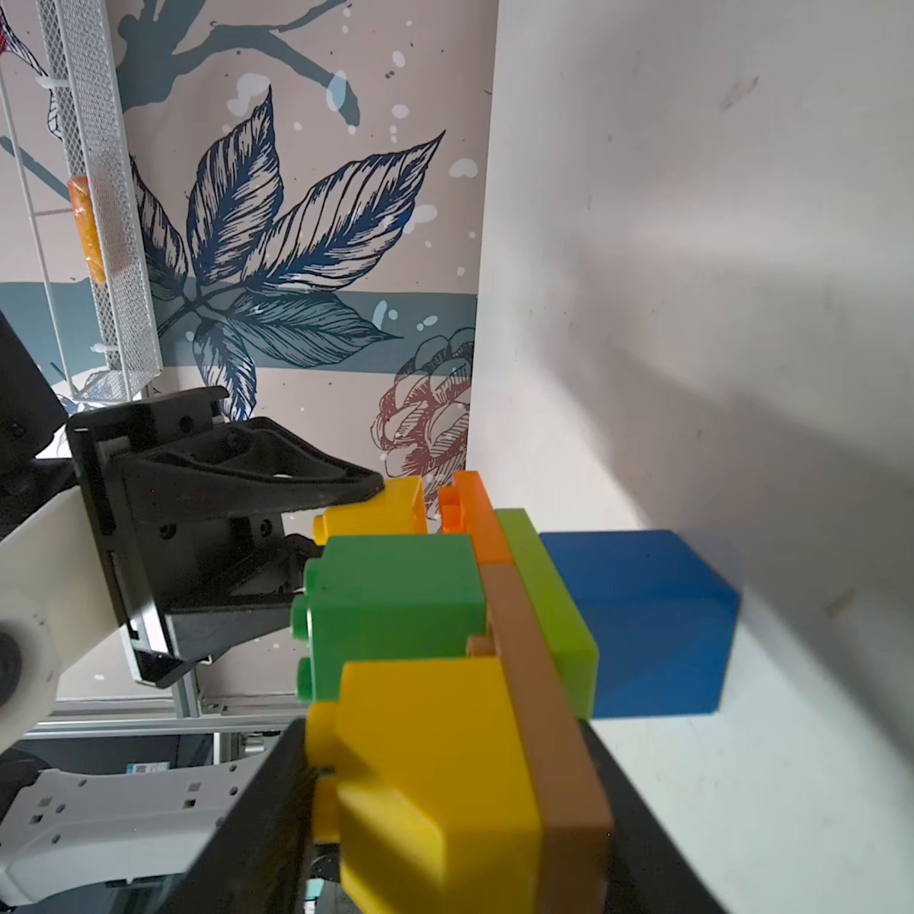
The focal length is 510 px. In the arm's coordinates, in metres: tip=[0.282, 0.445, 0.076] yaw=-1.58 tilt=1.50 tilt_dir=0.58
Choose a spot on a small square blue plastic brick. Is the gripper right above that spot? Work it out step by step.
Small square blue plastic brick: at (658, 607)
Going straight down, the gripper lands at: (768, 749)
Error right in the image ≈ 0.003 m
Error up in the image ≈ 0.025 m
Image right, in the arm's axes = (cos(yaw), sin(yaw)) = (cos(-1.58), sin(-1.58)) = (-0.009, -1.000)
Image up, in the arm's axes = (-sin(yaw), cos(yaw)) = (1.000, -0.009)
Move = error right × image right + error up × image up = 0.003 × (-0.009, -1.000) + 0.025 × (1.000, -0.009) = (0.025, -0.003) m
Target = tip + move = (0.282, 0.445) + (0.025, -0.003) = (0.307, 0.442) m
Length of the move = √(0.025² + (-0.003)²) = 0.025 m
Lined up (within 0.02 m)? 0.025 ≥ 0.02, so no
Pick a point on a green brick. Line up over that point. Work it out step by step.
Green brick: at (567, 636)
Going straight down, the gripper lands at: (768, 749)
Error right in the image ≈ 0.016 m, ignoring height (the point only appears left of the landing spot because of the viewpoint)
Error up in the image ≈ 0.016 m
Image right, in the arm's axes = (cos(yaw), sin(yaw)) = (cos(-1.58), sin(-1.58)) = (-0.009, -1.000)
Image up, in the arm's axes = (-sin(yaw), cos(yaw)) = (1.000, -0.009)
Move = error right × image right + error up × image up = 0.016 × (-0.009, -1.000) + 0.016 × (1.000, -0.009) = (0.016, -0.016) m
Target = tip + move = (0.282, 0.445) + (0.016, -0.016) = (0.298, 0.429) m
Length of the move = √(0.016² + (-0.016)²) = 0.023 m
Lined up already (within 0.02 m)? 0.023 ≥ 0.02, so no
